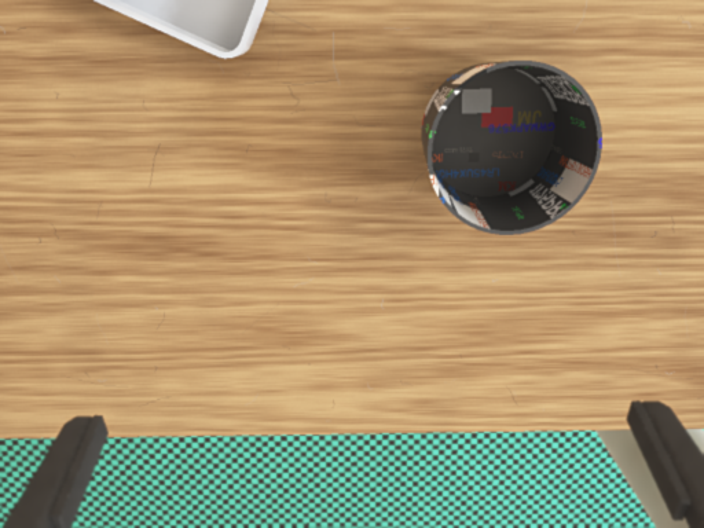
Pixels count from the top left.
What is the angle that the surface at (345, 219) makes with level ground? 0 degrees
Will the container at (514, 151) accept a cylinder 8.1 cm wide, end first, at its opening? nope
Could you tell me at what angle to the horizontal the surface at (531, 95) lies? 0 degrees
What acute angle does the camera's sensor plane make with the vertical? 70 degrees
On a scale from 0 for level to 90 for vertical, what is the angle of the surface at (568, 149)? 86 degrees
